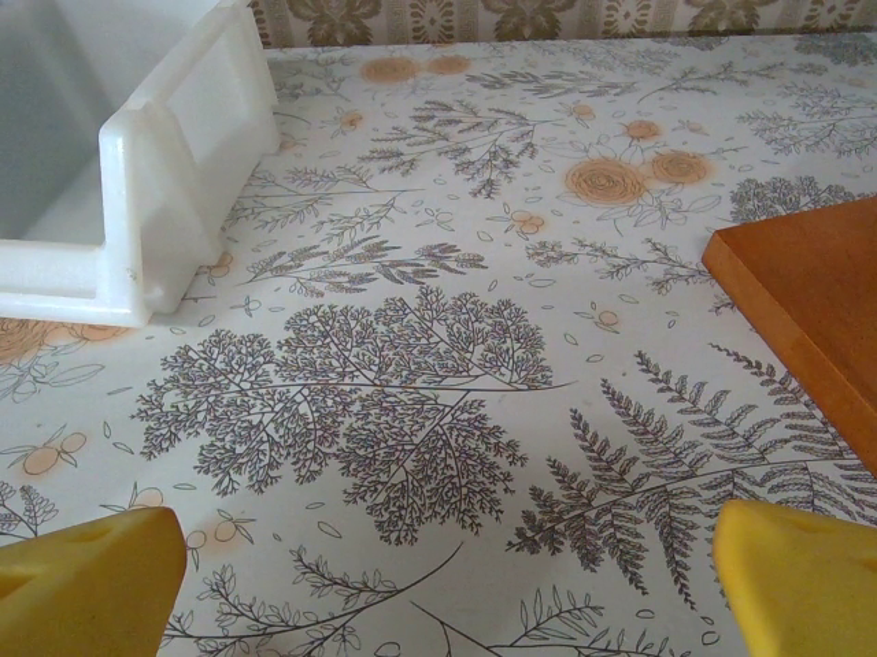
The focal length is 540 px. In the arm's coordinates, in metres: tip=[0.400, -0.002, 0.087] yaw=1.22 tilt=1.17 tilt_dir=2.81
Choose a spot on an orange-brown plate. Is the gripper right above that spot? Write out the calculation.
Orange-brown plate: at (809, 303)
Spot straight below the gripper: (461, 630)
Gap right in the image ≈ 0.132 m
Gap up in the image ≈ 0.099 m
Image right, in the arm's axes = (cos(yaw), sin(yaw)) = (cos(1.22), sin(1.22)) = (0.344, 0.939)
Image up, in the arm's axes = (-sin(yaw), cos(yaw)) = (-0.939, 0.344)
Move = gap right * image right + gap up * image up = 0.132 * (0.344, 0.939) + 0.099 * (-0.939, 0.344) = (-0.048, 0.158) m
New position = tip + move = (0.400, -0.002) + (-0.048, 0.158) = (0.352, 0.156) m
Distance to move = sqrt((-0.048)^2 + 0.158^2) = 0.165 m
Lined up (within 0.02 m)? 0.165 >= 0.02, so no
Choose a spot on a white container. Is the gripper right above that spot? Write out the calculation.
White container: at (180, 152)
Spot straight below the gripper: (461, 630)
Gap right in the image ≈ -0.107 m
Gap up in the image ≈ 0.163 m
Image right, in the arm's axes = (cos(yaw), sin(yaw)) = (cos(1.22), sin(1.22)) = (0.344, 0.939)
Image up, in the arm's axes = (-sin(yaw), cos(yaw)) = (-0.939, 0.344)
Move = gap right * image right + gap up * image up = -0.107 * (0.344, 0.939) + 0.163 * (-0.939, 0.344) = (-0.190, -0.044) m
New position = tip + move = (0.400, -0.002) + (-0.190, -0.044) = (0.210, -0.046) m
Distance to move = sqrt((-0.190)^2 + (-0.044)^2) = 0.195 m
Lined up (within 0.02 m)? 0.195 >= 0.02, so no
